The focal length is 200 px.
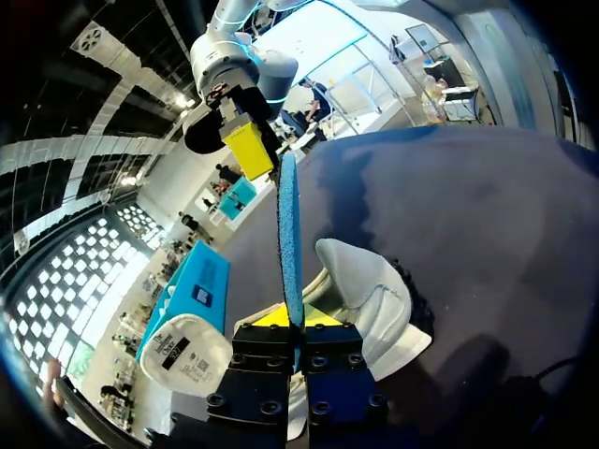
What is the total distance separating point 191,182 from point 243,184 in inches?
248.05

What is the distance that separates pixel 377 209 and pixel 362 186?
3.67 inches

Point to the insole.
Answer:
(291, 235)

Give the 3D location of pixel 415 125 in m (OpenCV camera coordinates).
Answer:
(1.344, -1.188, 1.760)

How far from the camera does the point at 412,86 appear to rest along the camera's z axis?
1.93 metres

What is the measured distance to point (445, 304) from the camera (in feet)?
0.43

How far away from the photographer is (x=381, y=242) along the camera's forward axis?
0.804ft

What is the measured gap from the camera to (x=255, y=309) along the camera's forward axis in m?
0.36

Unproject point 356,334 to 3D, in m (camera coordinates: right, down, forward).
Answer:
(0.025, 0.046, 0.075)

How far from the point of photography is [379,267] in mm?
118

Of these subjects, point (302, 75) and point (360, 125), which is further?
point (360, 125)

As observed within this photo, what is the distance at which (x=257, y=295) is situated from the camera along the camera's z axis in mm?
388

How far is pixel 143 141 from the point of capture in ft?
15.92

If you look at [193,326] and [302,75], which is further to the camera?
[302,75]

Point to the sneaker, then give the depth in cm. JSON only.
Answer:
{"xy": [370, 291], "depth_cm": 10.6}

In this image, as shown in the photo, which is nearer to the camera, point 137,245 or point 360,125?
point 360,125

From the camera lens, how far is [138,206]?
623.0 cm

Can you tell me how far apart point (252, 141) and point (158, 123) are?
823.3 cm

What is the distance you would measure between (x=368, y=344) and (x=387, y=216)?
0.20 m
